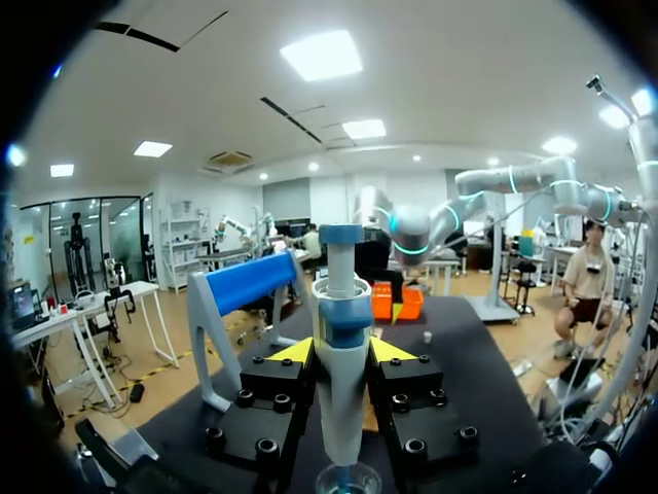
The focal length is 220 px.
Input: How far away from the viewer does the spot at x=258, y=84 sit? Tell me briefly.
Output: Looks like 1.61 m.
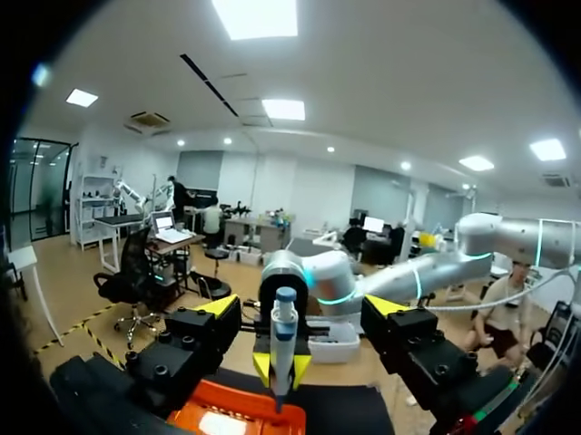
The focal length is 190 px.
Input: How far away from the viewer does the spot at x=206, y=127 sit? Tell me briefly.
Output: Looks like 3.19 m.
